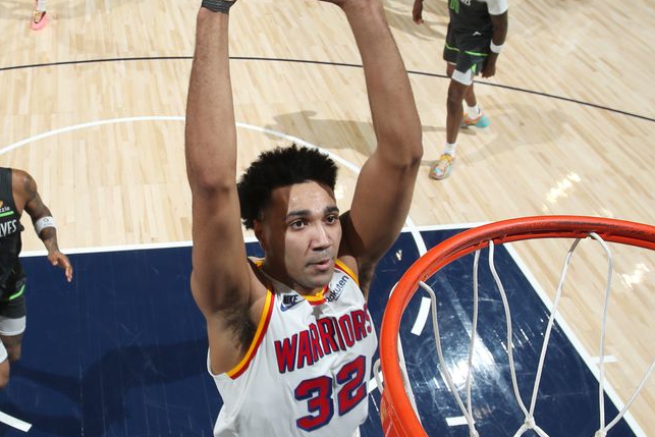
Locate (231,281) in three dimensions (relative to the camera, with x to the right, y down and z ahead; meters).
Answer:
(-0.25, 0.16, 2.13)

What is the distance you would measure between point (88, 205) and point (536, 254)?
310 cm

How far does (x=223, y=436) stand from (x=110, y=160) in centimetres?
405

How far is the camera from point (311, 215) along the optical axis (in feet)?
7.36

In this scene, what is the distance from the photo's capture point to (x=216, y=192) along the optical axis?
1.92m

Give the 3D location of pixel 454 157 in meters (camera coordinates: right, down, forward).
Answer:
(0.99, -0.48, 6.78)

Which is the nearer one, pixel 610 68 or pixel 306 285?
pixel 306 285

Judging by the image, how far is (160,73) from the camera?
7.59 metres

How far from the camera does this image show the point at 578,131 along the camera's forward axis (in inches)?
289

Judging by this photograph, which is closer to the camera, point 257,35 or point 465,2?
point 465,2

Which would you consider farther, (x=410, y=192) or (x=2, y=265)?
(x=2, y=265)

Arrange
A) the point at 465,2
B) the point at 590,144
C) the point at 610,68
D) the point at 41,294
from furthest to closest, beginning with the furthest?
the point at 610,68
the point at 590,144
the point at 465,2
the point at 41,294

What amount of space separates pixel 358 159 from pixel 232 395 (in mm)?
4254

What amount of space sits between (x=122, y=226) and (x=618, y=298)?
10.7ft

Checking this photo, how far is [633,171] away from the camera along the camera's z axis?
6852 mm

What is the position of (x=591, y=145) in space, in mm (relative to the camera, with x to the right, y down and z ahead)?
(2141, -603, 7159)

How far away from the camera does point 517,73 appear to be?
8.23 metres

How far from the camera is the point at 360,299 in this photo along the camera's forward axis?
2522mm

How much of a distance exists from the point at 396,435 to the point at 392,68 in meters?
0.95

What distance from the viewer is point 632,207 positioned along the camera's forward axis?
6.37m

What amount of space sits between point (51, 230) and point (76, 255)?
1.49 metres

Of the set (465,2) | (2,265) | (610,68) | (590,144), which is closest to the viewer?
(2,265)

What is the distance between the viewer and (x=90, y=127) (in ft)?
21.8
